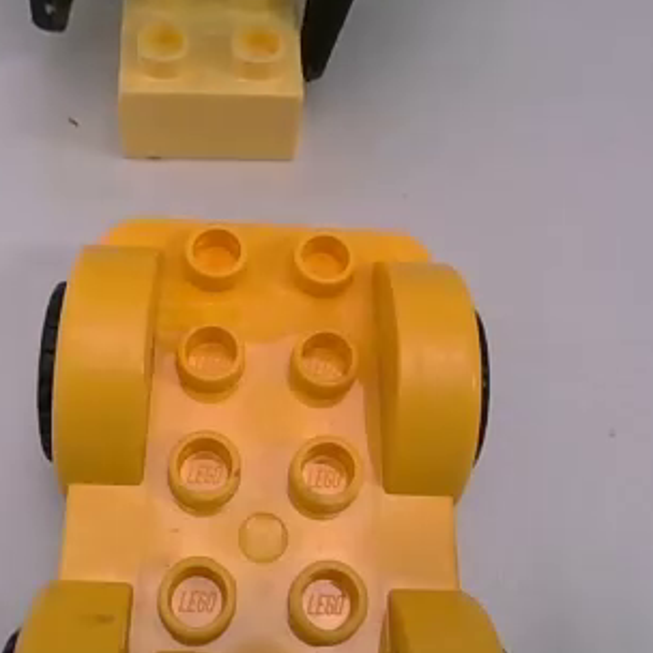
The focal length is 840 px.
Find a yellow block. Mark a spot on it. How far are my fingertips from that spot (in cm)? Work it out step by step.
Where the fingertips would meet: pixel (295, 583), depth ≈ 9.5 cm
Yellow block: pixel (213, 86), depth ≈ 14.5 cm
Ahead = object depth - fingertip depth = 14.5 - 9.5 = 5.0 cm
Right of the fingertips ≈ -1.4 cm
Down from the fingertips ≈ -6.8 cm
Distance = √(ahead² + right² + down²) = √(5.0² + (-1.4)² + (-6.8)²) = 8.6 cm
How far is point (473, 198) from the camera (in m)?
0.16
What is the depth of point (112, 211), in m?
0.15
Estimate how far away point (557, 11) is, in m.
0.19
